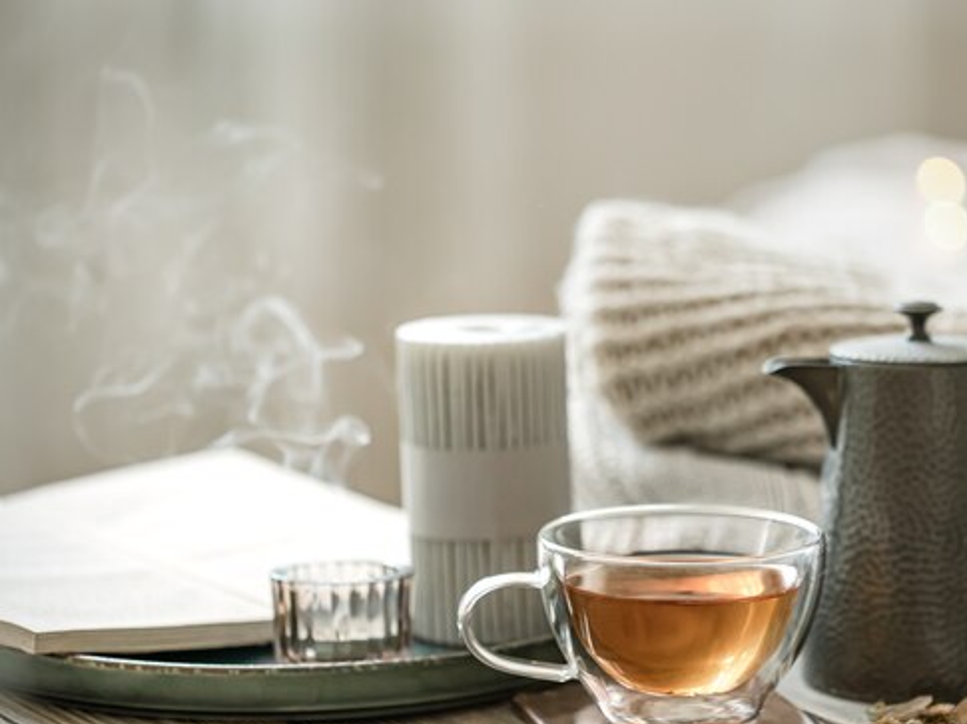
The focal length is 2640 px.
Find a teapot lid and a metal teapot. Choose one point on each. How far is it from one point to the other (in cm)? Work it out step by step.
Teapot lid: at (914, 344), depth: about 99.9 cm
Metal teapot: at (924, 513), depth: about 98.8 cm
Difference in the image plane: about 6.4 cm
Depth difference = 99.9 - 98.8 = 1.1 cm
Straight-line distance = sqrt(difference in the image plane^2 + depth difference^2) = sqrt(6.4^2 + 1.1^2) = 6.5 cm
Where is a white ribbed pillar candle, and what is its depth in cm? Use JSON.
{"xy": [479, 459], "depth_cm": 102.6}
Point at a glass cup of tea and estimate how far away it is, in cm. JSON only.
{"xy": [666, 609], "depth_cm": 92.3}
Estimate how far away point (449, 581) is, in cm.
103.5
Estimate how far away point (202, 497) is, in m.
1.207
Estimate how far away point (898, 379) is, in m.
0.986
